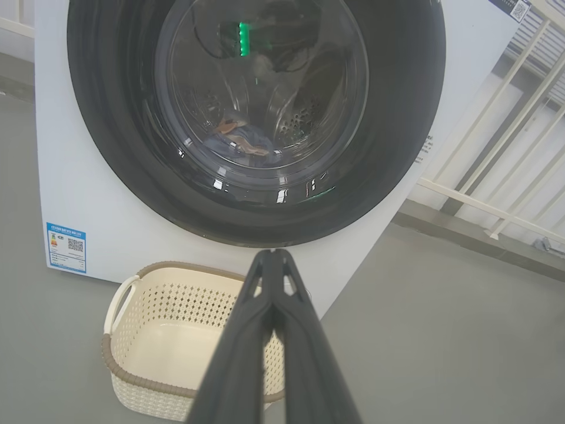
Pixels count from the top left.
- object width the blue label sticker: 6.9 centimeters
